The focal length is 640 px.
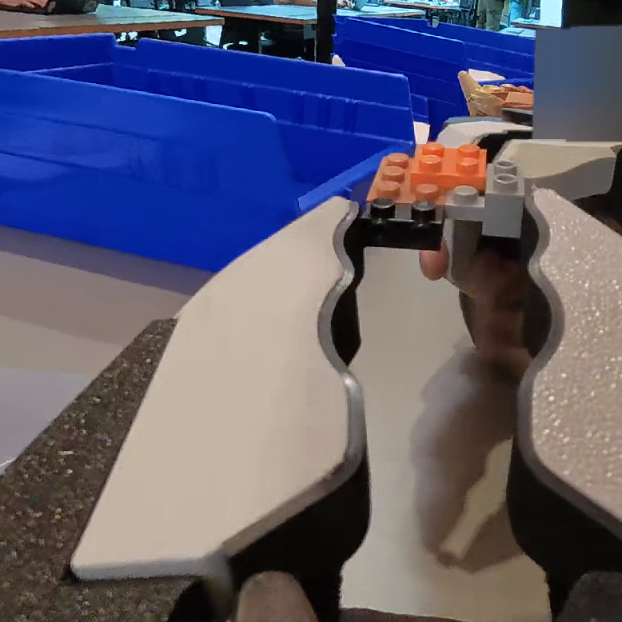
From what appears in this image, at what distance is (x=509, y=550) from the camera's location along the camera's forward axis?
0.214 meters

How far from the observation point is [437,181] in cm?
13.2

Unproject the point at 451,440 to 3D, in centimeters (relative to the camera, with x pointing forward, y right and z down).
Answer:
(26.5, 6.0, 5.2)

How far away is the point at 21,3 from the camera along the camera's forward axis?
8.570ft

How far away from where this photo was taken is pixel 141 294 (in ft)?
1.244

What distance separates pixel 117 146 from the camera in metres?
0.382

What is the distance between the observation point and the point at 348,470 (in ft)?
0.244

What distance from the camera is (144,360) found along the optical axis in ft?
0.307

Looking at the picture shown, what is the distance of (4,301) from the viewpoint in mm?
370

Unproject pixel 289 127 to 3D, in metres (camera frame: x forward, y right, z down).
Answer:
(0.545, -0.012, -0.157)

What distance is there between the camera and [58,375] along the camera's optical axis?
0.998ft
